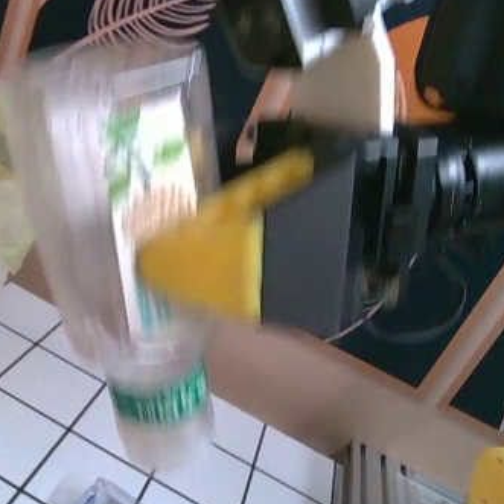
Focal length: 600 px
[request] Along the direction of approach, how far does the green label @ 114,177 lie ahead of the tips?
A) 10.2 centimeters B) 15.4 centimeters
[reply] A) 10.2 centimeters
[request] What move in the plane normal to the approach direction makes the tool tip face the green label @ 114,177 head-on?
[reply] left by 1.7 centimeters / up by 1.4 centimeters
